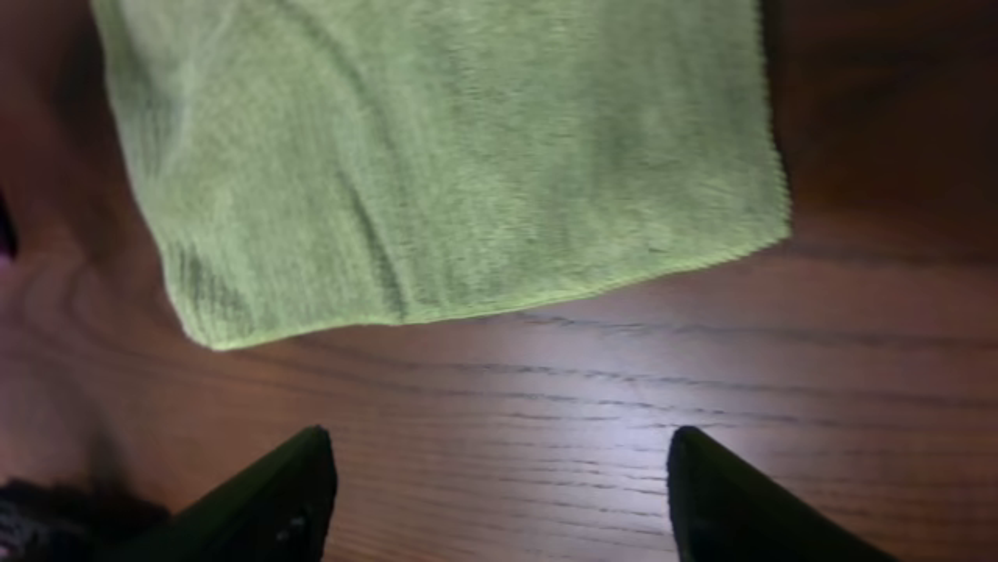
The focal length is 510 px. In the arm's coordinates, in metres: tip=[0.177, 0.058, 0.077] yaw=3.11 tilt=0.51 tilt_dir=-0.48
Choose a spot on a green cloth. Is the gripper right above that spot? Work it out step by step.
Green cloth: at (417, 161)
Spot straight below the gripper: (613, 331)
Gap right in the image ≈ -0.080 m
Gap up in the image ≈ 0.057 m
Image right, in the arm's axes = (cos(yaw), sin(yaw)) = (cos(3.11), sin(3.11)) = (-1.000, 0.032)
Image up, in the arm's axes = (-sin(yaw), cos(yaw)) = (-0.032, -1.000)
Move = gap right · image right + gap up · image up = -0.080 · (-1.000, 0.032) + 0.057 · (-0.032, -1.000) = (0.078, -0.060) m
New position = tip + move = (0.177, 0.058) + (0.078, -0.060) = (0.255, -0.002) m
Distance to move = √(0.078² + (-0.060)²) = 0.098 m
Lined up (within 0.02 m)? 0.098 ≥ 0.02, so no
